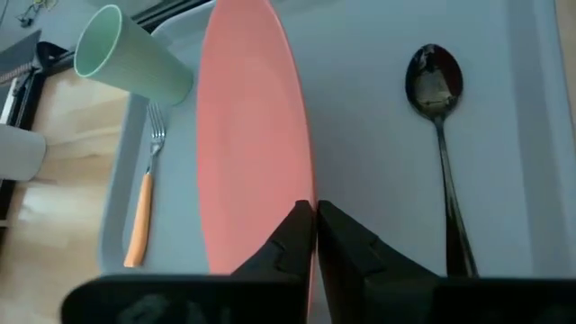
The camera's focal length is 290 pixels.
Q: How far does the TCP still need to travel forward to reach the level of the dark spoon at pixel x=436, y=108?
A: Roughly 117 millimeters
Q: how much left or right till im lined up with the dark spoon at pixel x=436, y=108
A: Right 99 millimeters
